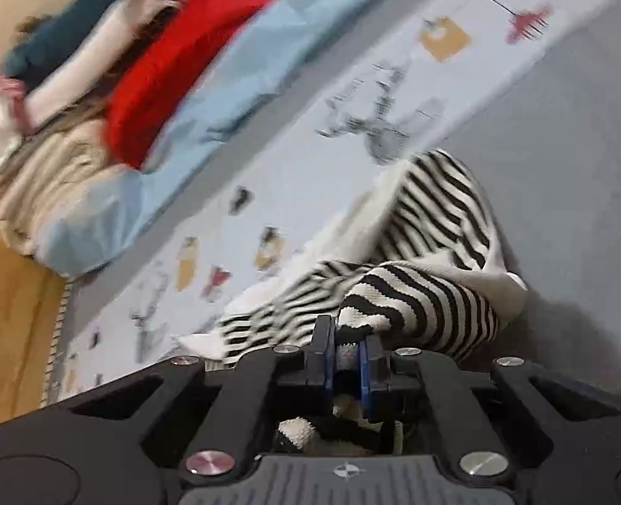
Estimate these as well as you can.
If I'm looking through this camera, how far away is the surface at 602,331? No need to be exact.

About 0.30 meters.

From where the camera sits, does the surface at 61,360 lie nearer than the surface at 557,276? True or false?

False.

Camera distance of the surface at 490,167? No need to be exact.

About 0.46 meters.

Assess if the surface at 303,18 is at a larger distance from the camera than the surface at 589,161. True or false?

True.

